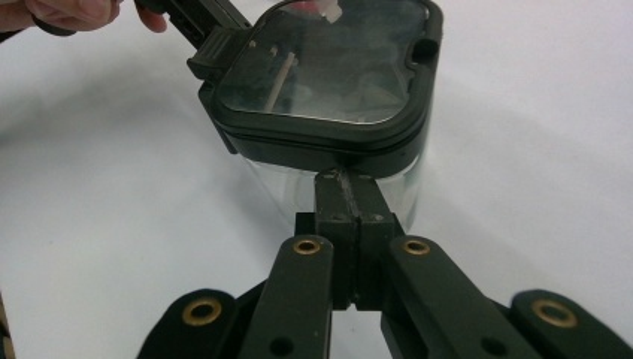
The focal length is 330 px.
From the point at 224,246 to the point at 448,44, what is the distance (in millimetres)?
201

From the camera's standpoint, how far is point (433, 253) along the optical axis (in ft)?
0.228

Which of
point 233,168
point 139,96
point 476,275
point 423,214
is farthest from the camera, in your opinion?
point 139,96

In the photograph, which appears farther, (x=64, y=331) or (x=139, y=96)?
(x=139, y=96)

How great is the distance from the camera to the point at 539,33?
21.3 centimetres

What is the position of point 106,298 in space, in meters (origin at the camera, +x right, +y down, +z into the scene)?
(-0.116, 0.066, 0.179)

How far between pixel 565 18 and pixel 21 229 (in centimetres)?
39.6

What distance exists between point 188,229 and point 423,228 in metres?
0.132

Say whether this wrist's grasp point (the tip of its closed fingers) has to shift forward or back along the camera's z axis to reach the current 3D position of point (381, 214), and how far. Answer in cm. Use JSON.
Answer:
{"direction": "back", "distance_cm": 3.2}

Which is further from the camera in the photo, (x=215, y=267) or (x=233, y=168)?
(x=233, y=168)

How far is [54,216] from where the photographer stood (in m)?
0.222

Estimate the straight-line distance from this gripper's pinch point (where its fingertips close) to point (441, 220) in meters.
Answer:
0.072

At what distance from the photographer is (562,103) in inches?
7.10

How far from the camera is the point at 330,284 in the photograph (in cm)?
6.1

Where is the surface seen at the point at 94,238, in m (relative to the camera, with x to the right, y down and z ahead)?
(-0.139, 0.037, 0.203)

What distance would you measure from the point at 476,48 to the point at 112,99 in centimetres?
29.5

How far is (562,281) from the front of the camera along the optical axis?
135 millimetres

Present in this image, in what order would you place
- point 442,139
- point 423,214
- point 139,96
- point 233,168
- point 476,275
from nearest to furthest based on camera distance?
point 476,275, point 423,214, point 442,139, point 233,168, point 139,96

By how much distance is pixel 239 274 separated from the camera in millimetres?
169

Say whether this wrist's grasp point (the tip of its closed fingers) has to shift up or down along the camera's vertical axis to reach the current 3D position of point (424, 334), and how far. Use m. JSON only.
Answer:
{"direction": "down", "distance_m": 0.018}

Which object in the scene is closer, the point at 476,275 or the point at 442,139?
the point at 476,275

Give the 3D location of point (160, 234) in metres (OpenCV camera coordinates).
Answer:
(-0.093, 0.032, 0.194)

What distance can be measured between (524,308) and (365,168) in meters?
0.057

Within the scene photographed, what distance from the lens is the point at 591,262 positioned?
0.136 metres

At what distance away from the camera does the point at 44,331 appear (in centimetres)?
17.7

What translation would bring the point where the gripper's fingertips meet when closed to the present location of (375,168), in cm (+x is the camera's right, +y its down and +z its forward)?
(1.0, -1.2, -1.2)

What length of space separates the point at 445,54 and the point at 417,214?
12.4 cm
